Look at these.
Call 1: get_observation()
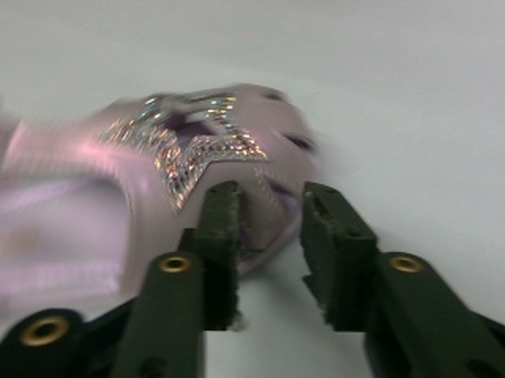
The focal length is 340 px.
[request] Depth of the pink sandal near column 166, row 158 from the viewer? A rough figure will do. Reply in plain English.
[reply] I'd estimate 12 centimetres.
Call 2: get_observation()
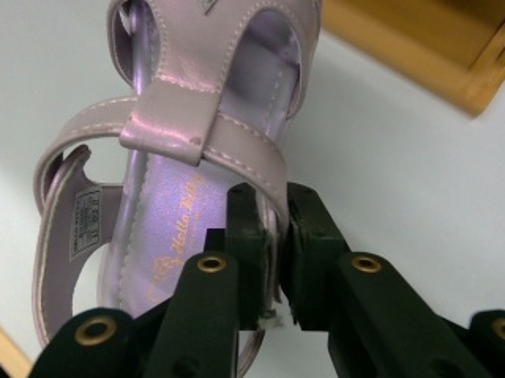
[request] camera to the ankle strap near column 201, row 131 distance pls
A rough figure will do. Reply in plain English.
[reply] The depth is 8 centimetres.
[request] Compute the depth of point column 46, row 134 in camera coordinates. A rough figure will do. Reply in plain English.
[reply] It's about 22 centimetres away.
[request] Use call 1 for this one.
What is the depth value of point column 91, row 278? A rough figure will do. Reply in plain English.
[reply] 12 centimetres from the camera.
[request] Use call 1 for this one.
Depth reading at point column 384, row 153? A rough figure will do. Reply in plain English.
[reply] Maybe 15 centimetres.
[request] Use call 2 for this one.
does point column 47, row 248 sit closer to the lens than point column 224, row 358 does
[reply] No
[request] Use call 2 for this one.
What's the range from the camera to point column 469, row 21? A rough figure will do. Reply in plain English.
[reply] That's 23 centimetres.
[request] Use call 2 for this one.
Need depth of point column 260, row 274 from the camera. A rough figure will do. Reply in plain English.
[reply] Estimated at 8 centimetres.
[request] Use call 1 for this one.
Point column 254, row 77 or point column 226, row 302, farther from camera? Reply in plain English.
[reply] The more distant is point column 254, row 77.
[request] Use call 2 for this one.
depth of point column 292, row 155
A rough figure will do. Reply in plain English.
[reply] Roughly 21 centimetres from the viewpoint.
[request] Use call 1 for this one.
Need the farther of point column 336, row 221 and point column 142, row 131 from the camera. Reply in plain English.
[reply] It would be point column 142, row 131.
